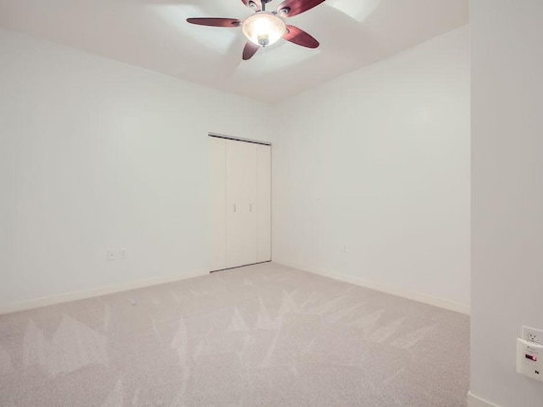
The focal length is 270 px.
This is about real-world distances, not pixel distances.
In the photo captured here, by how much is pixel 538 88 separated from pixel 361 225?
2395 millimetres

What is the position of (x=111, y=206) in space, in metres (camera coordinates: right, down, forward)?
(-1.85, 0.04, 3.11)

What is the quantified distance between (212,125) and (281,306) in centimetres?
267

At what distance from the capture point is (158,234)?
137 inches

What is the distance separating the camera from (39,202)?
2.67 m

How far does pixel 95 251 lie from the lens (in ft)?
9.81

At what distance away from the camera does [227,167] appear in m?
4.18

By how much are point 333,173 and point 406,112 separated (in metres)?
1.13

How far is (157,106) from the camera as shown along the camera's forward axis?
11.3 feet

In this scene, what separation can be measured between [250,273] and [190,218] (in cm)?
116

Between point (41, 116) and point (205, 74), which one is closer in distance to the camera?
point (41, 116)

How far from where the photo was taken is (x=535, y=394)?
1.18 m

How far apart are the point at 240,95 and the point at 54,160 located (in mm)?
2602

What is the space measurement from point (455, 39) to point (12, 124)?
429 centimetres

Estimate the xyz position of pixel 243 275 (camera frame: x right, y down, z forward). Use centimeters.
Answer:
(-40, 101, 382)

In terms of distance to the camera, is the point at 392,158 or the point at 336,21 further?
the point at 392,158

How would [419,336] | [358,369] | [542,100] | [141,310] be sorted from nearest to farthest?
1. [542,100]
2. [358,369]
3. [419,336]
4. [141,310]

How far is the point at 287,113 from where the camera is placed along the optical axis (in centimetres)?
443

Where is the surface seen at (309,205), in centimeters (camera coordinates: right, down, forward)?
(56, 4, 409)

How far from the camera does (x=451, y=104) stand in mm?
2690

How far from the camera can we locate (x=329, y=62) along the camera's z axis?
10.6ft

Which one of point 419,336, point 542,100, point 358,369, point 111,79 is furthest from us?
point 111,79
